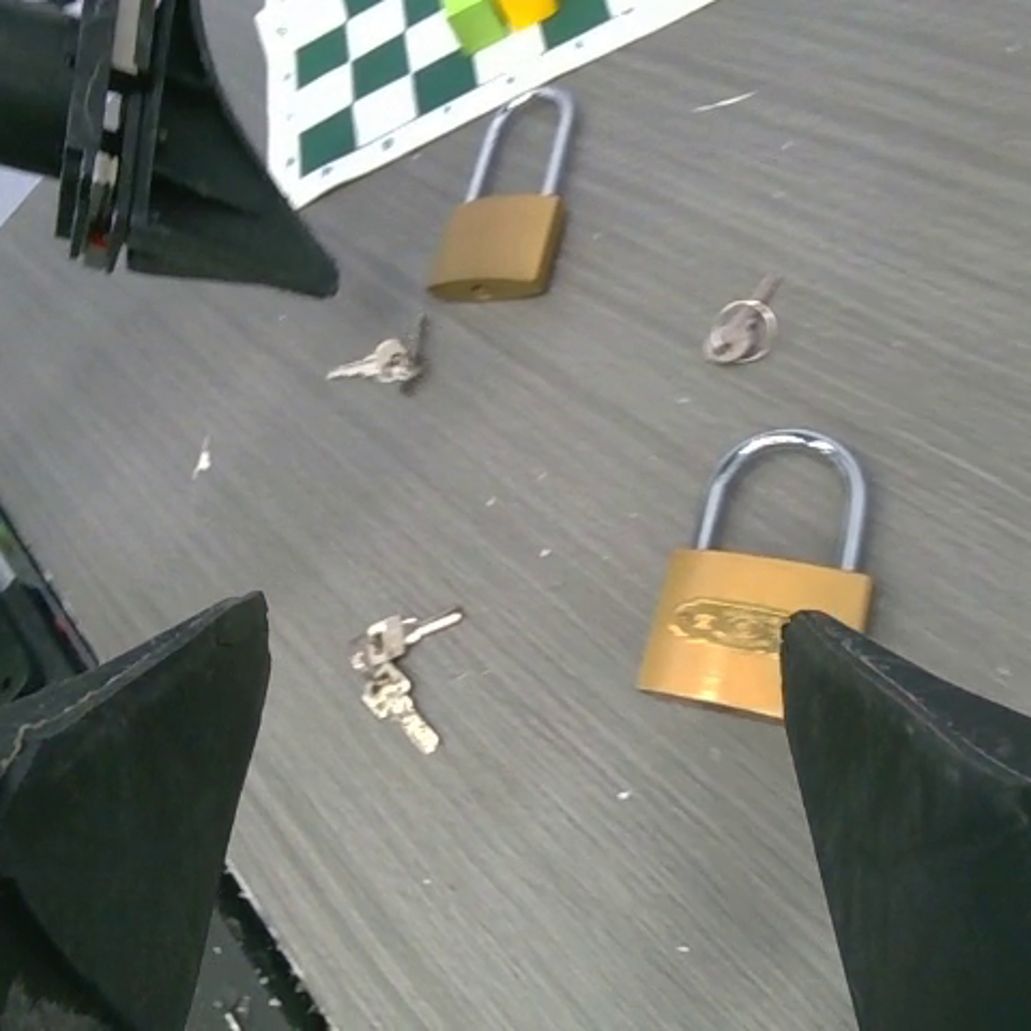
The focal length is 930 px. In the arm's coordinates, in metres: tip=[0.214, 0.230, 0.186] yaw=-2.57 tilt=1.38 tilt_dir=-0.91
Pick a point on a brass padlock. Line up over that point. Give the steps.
Brass padlock: pixel (733, 596)
Going straight down, the gripper lands at: (752, 803)
Gap right in the picture ≈ 0.004 m
Gap up in the picture ≈ 0.062 m
Picture right, in the arm's axes = (cos(yaw), sin(yaw)) = (cos(-2.57), sin(-2.57)) = (-0.841, -0.541)
Picture up, in the arm's axes = (-sin(yaw), cos(yaw)) = (0.541, -0.841)
Move = gap right × picture right + gap up × picture up = 0.004 × (-0.841, -0.541) + 0.062 × (0.541, -0.841) = (0.030, -0.054) m
Target = tip + move = (0.214, 0.230) + (0.030, -0.054) = (0.244, 0.176) m
Length of the move = √(0.030² + (-0.054)²) = 0.062 m
Lined up already (within 0.02 m)? 0.062 ≥ 0.02, so no
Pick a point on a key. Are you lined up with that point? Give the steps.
Key: pixel (746, 327)
Going straight down, the gripper lands at: (752, 803)
Gap right in the picture ≈ 0.017 m
Gap up in the picture ≈ 0.173 m
Picture right, in the arm's axes = (cos(yaw), sin(yaw)) = (cos(-2.57), sin(-2.57)) = (-0.841, -0.541)
Picture up, in the arm's axes = (-sin(yaw), cos(yaw)) = (0.541, -0.841)
Move = gap right × picture right + gap up × picture up = 0.017 × (-0.841, -0.541) + 0.173 × (0.541, -0.841) = (0.079, -0.155) m
Target = tip + move = (0.214, 0.230) + (0.079, -0.155) = (0.293, 0.075) m
Length of the move = √(0.079² + (-0.155)²) = 0.174 m
Lined up (within 0.02 m)? 0.174 ≥ 0.02, so no
